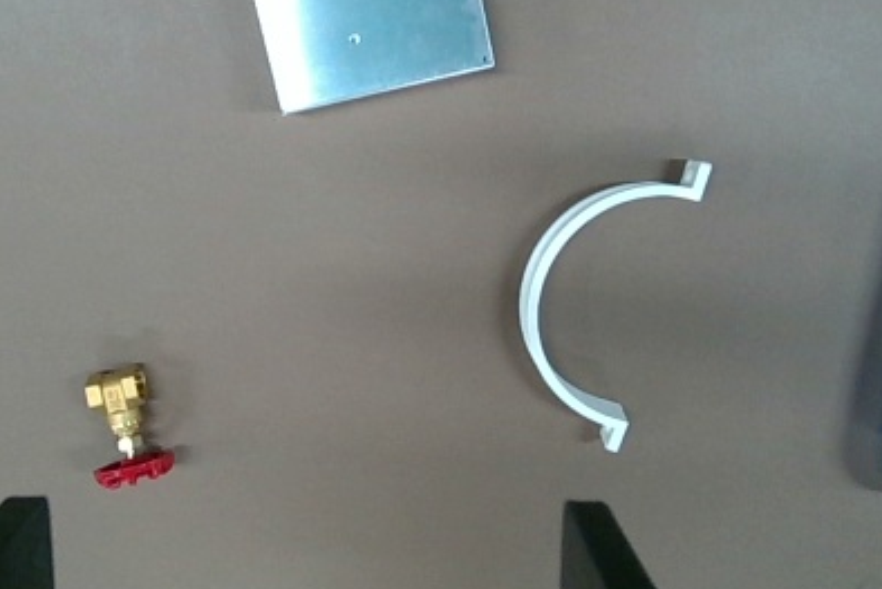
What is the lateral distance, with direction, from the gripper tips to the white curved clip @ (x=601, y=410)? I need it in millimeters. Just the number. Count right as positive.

168

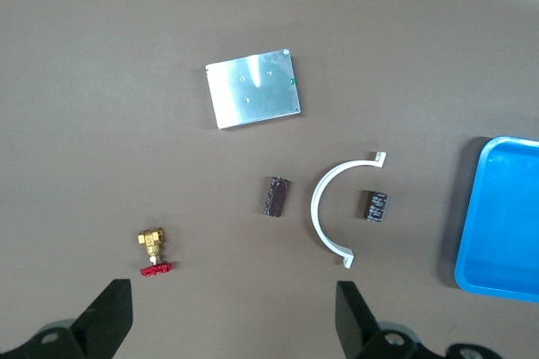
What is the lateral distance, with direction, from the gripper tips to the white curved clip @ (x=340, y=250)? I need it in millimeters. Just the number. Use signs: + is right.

150

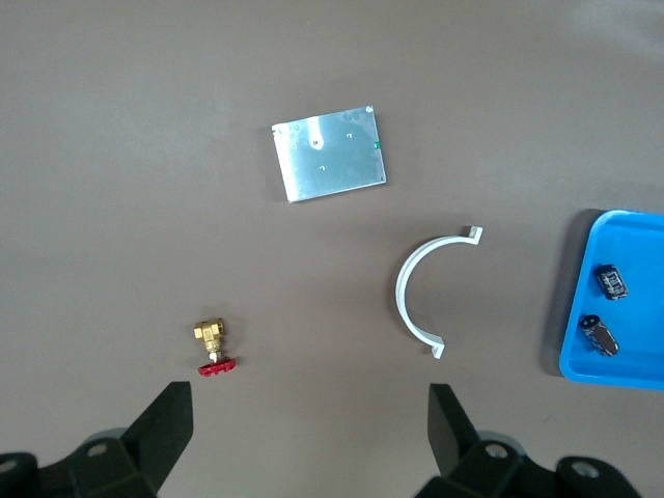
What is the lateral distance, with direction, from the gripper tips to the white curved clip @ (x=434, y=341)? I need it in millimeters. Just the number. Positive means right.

153

